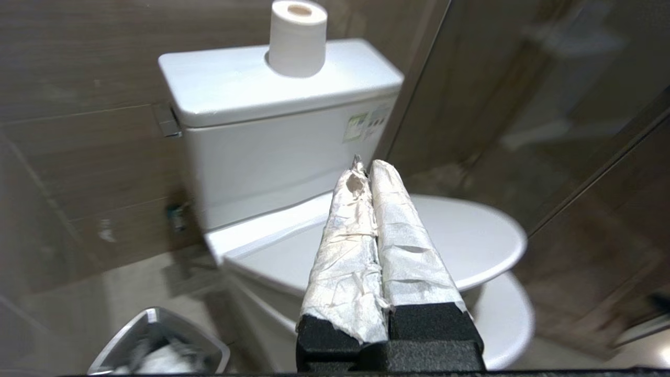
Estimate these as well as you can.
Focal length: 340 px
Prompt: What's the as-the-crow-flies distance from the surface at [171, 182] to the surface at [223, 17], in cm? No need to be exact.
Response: 46

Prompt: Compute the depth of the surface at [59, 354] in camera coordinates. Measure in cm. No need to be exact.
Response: 63

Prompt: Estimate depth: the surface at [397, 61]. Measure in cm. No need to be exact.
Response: 98

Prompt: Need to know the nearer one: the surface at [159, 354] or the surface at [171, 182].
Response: surface at [159, 354]

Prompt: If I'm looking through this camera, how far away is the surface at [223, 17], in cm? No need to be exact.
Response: 67

